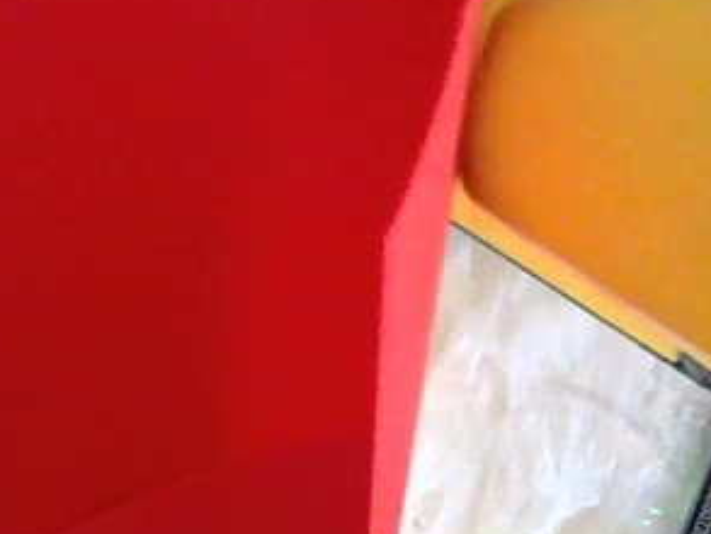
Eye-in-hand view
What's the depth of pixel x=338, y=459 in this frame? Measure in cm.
The depth is 10.1cm.
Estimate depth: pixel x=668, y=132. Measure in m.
It's 0.063m away.
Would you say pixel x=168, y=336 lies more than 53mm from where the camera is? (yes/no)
yes
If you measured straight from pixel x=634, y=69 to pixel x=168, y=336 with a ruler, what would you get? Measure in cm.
About 4.8cm apart.
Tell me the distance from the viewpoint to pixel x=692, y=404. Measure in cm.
Roughly 32.6cm.
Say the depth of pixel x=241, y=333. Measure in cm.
It's about 9.5cm away.
